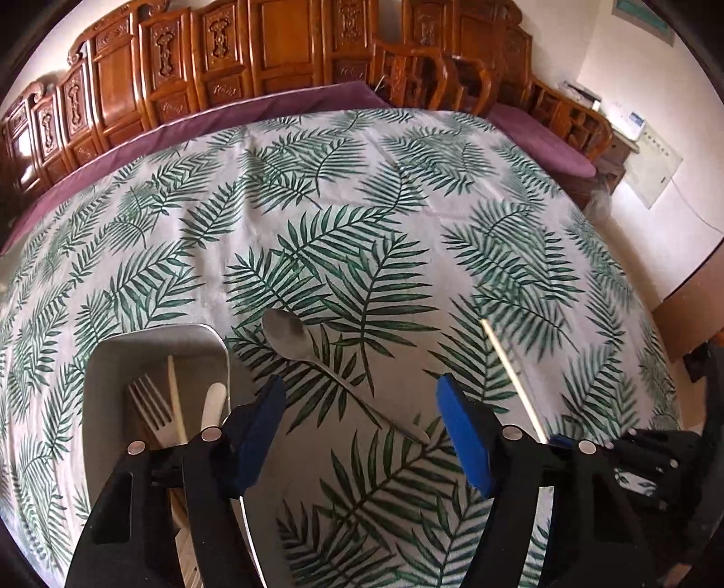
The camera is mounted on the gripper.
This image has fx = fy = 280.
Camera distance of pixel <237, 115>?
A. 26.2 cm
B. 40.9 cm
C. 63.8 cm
C
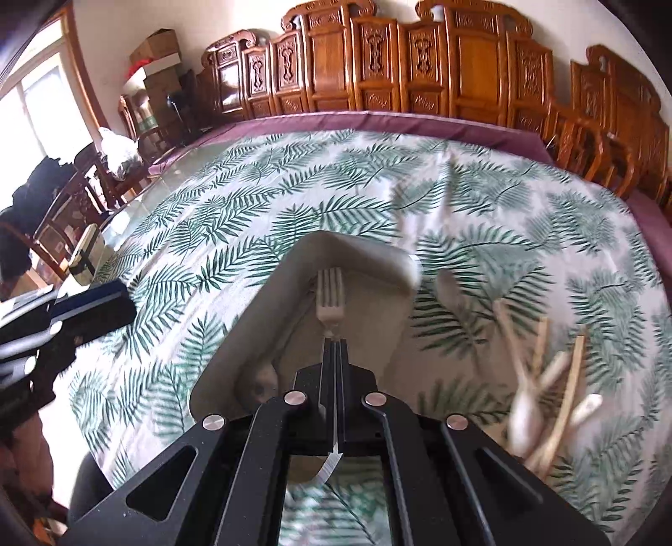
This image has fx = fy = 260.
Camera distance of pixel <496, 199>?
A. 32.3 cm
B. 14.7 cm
A
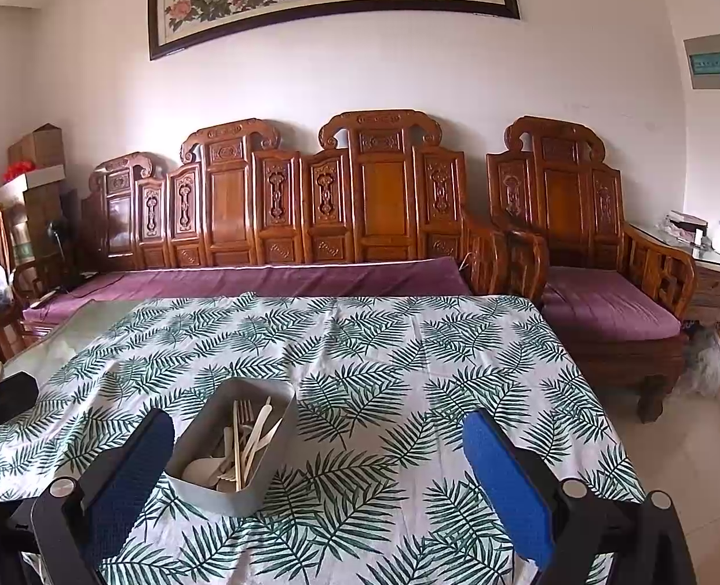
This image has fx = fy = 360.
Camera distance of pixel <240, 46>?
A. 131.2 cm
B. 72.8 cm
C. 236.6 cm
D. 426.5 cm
A
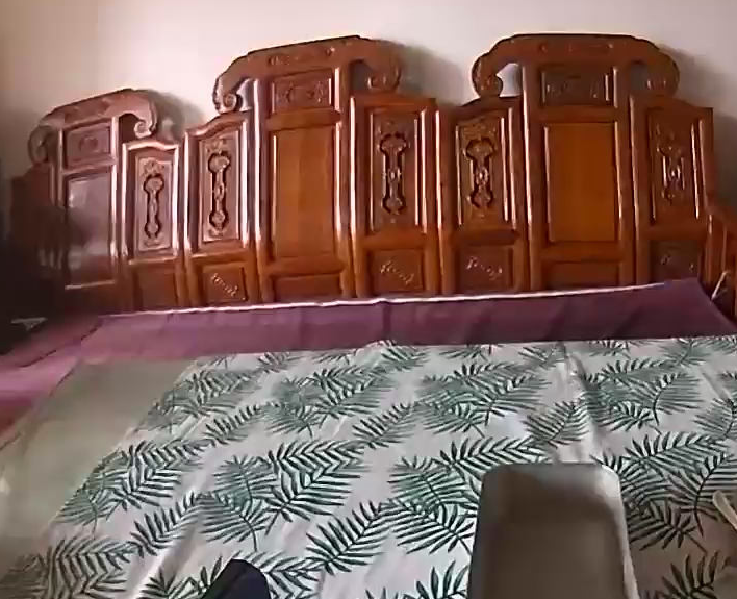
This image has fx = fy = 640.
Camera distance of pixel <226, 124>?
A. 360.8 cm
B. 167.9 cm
B
